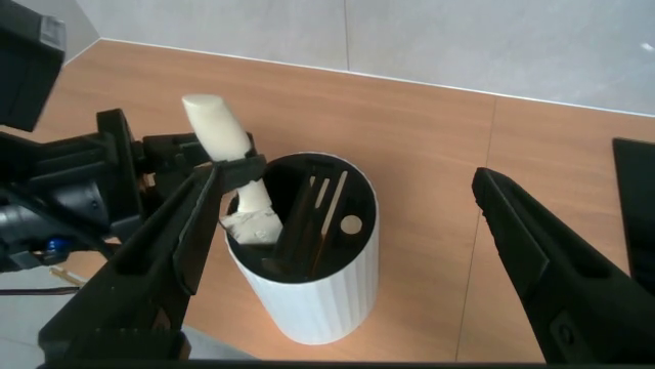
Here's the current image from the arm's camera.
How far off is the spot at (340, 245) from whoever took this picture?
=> The spot at (340, 245) sits about 30.8 cm away.
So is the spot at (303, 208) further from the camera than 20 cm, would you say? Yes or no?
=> yes
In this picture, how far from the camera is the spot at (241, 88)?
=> Looks like 81.3 cm.
